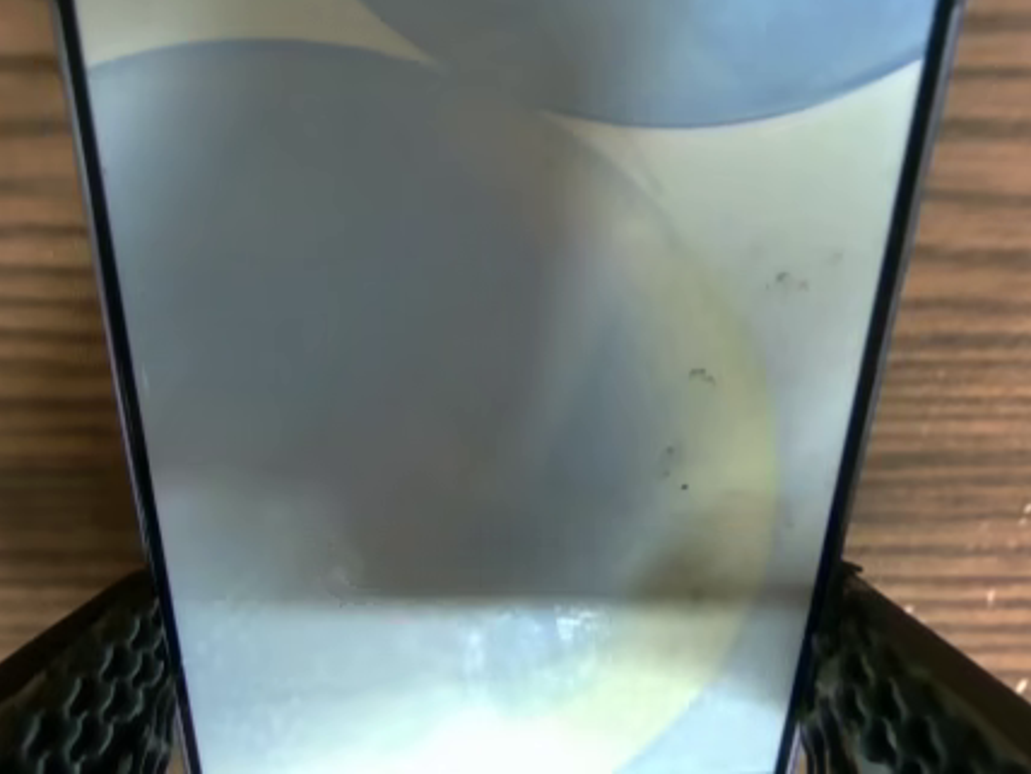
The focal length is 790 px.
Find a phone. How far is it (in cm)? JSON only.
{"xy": [502, 145], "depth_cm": 7.0}
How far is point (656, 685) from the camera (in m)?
0.09
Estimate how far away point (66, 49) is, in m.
0.07
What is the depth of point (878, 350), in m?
0.08
